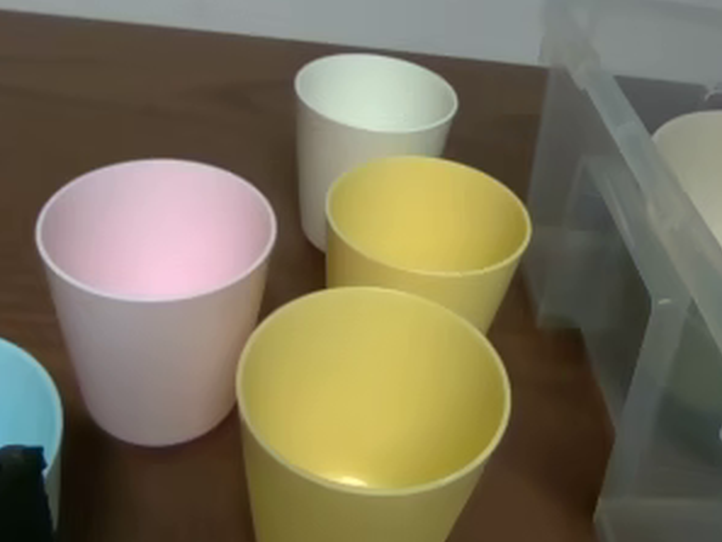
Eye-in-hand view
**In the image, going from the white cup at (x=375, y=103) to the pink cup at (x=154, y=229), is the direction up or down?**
down

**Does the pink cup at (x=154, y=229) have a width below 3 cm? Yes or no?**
no

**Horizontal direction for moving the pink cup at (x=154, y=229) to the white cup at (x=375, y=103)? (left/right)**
right

